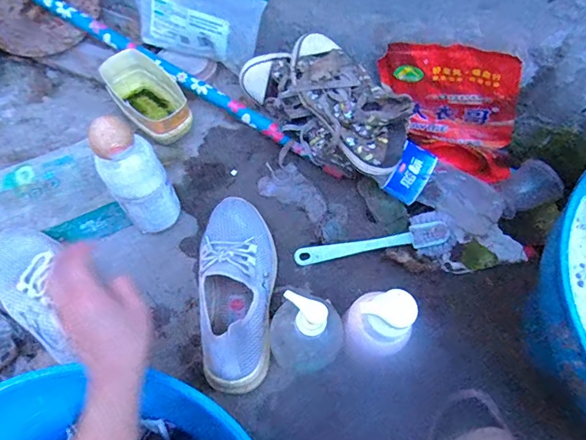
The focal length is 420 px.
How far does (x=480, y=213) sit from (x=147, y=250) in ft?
1.468

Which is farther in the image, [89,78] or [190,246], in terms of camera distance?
[89,78]

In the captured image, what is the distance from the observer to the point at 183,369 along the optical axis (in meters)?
0.499

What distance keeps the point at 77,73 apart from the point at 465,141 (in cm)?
63.7

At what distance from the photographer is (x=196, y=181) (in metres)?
0.613

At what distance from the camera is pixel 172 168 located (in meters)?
0.619

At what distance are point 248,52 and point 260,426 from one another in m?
0.514

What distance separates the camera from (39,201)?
0.588 meters

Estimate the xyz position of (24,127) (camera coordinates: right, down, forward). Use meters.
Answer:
(-0.418, -0.143, 0.654)

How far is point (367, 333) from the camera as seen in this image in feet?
1.420

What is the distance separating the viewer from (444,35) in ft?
1.763

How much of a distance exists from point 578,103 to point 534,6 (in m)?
0.152

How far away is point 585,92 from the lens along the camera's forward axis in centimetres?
53.0

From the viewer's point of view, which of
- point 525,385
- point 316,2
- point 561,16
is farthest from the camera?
point 316,2

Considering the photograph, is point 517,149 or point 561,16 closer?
point 561,16

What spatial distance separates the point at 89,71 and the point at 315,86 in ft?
1.302

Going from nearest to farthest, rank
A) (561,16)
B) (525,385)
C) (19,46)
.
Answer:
(561,16) → (525,385) → (19,46)

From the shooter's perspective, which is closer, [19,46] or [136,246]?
[136,246]

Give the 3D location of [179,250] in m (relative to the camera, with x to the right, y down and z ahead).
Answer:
(-0.155, 0.041, 0.571)

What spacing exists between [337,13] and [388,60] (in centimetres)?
9.7

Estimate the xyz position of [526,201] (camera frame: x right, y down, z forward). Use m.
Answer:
(0.328, -0.026, 0.592)

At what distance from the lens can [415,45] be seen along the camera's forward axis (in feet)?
1.826

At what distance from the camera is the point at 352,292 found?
22.15 inches
